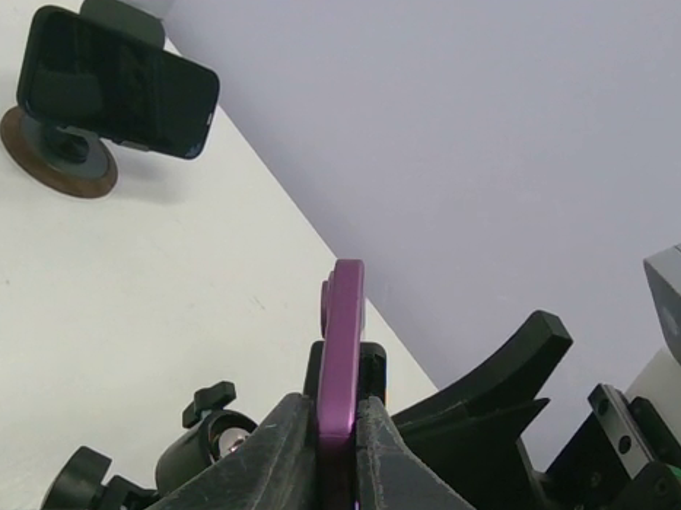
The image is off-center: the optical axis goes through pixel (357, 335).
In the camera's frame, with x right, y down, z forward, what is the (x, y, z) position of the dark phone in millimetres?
(-179, -177, 449)
